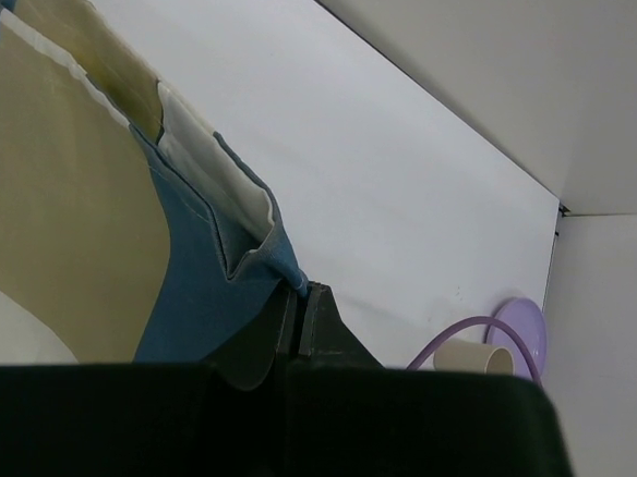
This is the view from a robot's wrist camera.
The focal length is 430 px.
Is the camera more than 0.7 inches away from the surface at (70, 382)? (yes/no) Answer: yes
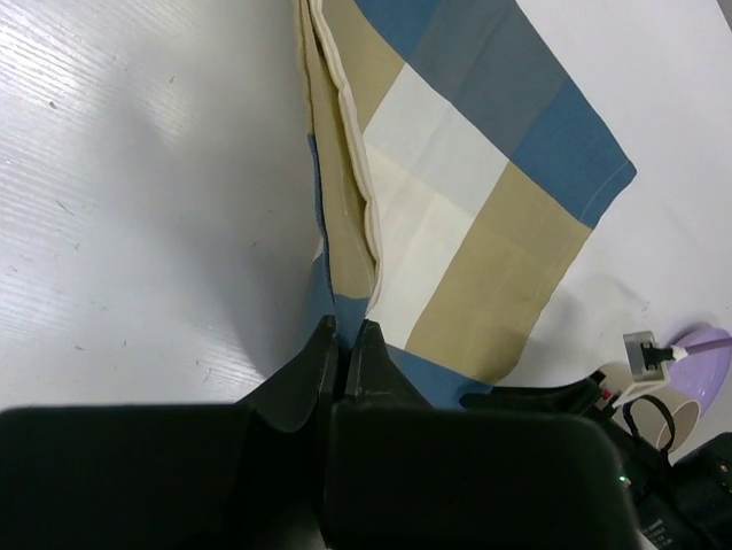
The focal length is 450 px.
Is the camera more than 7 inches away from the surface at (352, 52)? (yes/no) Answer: yes
